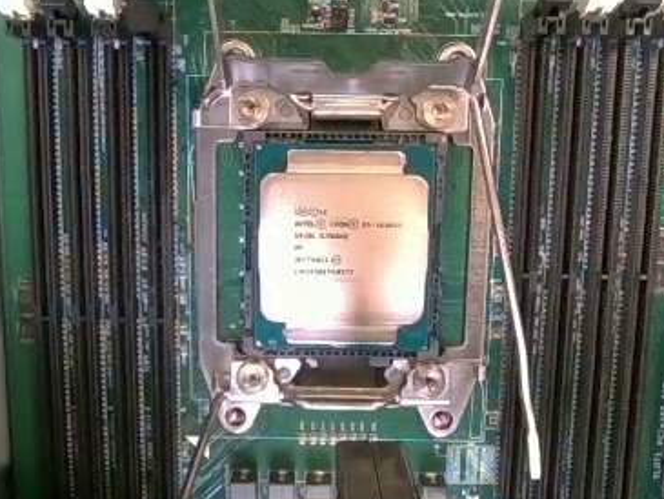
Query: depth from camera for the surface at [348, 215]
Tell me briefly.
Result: Approximately 179 millimeters.
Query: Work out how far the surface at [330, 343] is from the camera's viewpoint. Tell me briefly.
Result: Approximately 185 millimeters.
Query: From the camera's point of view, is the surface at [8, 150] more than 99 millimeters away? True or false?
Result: True.
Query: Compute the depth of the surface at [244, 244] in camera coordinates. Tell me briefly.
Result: Around 183 millimeters.
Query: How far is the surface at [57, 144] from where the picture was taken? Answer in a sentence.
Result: That's 180 millimeters.
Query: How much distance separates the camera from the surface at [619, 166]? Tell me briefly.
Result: 183 millimeters or so.
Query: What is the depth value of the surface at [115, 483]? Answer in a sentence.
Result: I'd say 195 millimeters.
